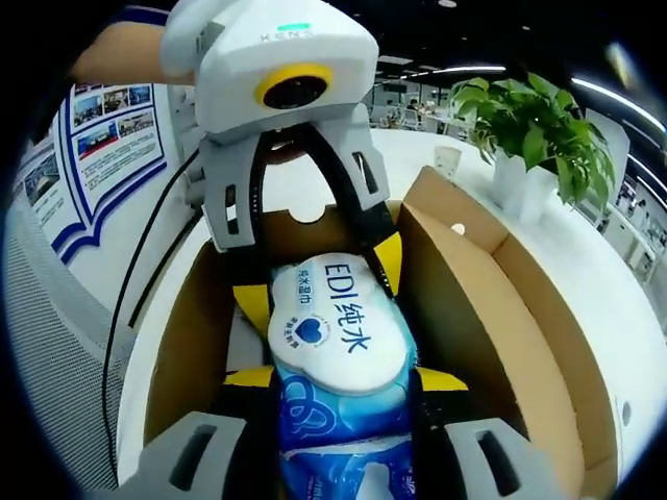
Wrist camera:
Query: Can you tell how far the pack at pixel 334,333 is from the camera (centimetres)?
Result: roughly 11.1 centimetres
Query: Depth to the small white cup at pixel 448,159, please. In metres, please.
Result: roughly 0.430 metres
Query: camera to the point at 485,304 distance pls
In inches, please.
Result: roughly 4.0 inches
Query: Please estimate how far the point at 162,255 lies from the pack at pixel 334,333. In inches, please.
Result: roughly 77.4 inches
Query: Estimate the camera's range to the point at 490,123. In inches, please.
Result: roughly 11.3 inches
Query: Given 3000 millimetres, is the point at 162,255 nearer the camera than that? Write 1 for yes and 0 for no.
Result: 1
